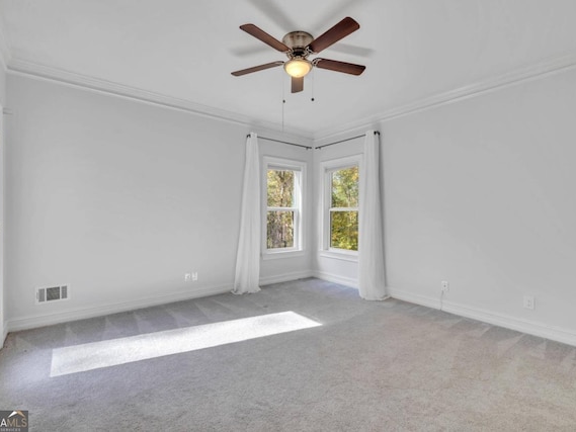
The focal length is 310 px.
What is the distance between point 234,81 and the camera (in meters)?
3.38

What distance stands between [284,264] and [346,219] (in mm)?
1296

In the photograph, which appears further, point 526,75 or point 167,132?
point 167,132

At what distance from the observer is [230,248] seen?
4517 mm

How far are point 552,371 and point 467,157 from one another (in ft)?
7.25

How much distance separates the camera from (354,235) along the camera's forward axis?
4.99 meters

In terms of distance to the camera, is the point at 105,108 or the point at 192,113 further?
the point at 192,113

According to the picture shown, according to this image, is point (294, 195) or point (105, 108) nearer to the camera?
point (105, 108)

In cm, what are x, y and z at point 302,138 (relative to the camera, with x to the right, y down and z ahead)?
(25, -138, 541)

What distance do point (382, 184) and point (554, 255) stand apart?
6.86ft

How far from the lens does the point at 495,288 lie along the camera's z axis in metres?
3.29

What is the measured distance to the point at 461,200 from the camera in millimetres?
3574

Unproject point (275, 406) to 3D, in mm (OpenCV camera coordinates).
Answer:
(-77, 1187, 1901)

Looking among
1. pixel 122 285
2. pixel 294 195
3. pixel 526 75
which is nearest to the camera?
pixel 526 75

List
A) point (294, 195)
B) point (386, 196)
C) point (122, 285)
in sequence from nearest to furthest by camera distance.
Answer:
point (122, 285), point (386, 196), point (294, 195)

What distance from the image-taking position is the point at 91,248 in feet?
11.1

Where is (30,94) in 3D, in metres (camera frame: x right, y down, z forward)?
(-2.59, -1.22, 3.06)

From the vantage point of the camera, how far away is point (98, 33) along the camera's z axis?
2524mm

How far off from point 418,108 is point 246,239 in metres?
2.93

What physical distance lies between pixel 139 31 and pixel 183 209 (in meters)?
2.14

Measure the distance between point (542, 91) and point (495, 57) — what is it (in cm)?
63

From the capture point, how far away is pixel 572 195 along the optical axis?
2798 mm

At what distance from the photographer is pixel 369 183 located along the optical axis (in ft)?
14.4
